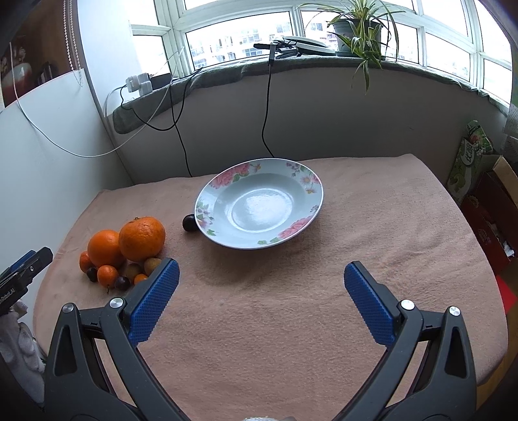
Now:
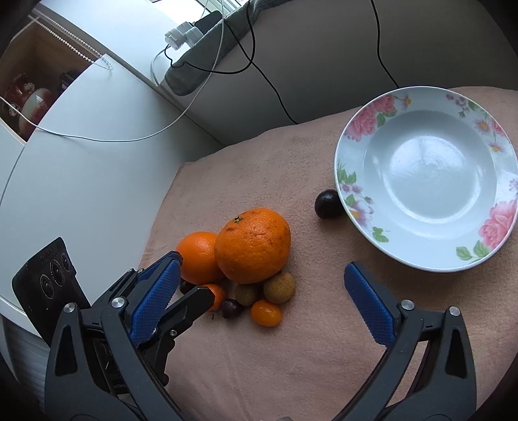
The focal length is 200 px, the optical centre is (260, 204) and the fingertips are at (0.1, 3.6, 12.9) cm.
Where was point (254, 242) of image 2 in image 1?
[142, 228]
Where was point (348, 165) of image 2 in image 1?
[205, 200]
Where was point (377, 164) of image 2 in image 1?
[224, 202]
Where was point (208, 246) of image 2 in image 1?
[114, 237]
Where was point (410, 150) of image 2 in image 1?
[251, 196]
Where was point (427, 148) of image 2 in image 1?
[263, 196]
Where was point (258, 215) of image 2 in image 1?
[148, 218]
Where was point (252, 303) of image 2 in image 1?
[135, 275]
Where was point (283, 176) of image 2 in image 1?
[169, 208]
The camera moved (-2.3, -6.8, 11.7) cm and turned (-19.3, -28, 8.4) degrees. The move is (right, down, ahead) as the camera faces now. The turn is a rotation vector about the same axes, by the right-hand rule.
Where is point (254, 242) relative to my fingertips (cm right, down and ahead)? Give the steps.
In image 1: (142, 228)
Lens distortion: too large to triangulate
Estimated depth ≈ 15.0 cm
Right of the camera = (x - centre x) × depth / focal length = (254 - 260) × 15.0 / 200 = -0.5 cm
Down from the camera = (y - centre y) × depth / focal length = (242 - 204) × 15.0 / 200 = 2.9 cm
From the fingertips = (right, down, depth) - fingertips = (-0.5, 2.9, 15.0) - (0.1, 3.6, 12.9) = (-0.6, -0.7, 2.1) cm
Is that point where the fingertips would close? no
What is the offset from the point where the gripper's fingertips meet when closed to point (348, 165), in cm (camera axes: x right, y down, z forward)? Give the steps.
In image 1: (205, 200)
Lens distortion: too large to triangulate
Estimated depth ≈ 16.0 cm
Right of the camera ≈ 7.7 cm
Down from the camera ≈ -3.4 cm
From the fingertips = (right, down, depth) - fingertips = (7.7, -3.4, 16.0) - (0.1, 3.6, 12.9) = (7.6, -7.0, 3.1) cm
Is that point where the fingertips would close? no
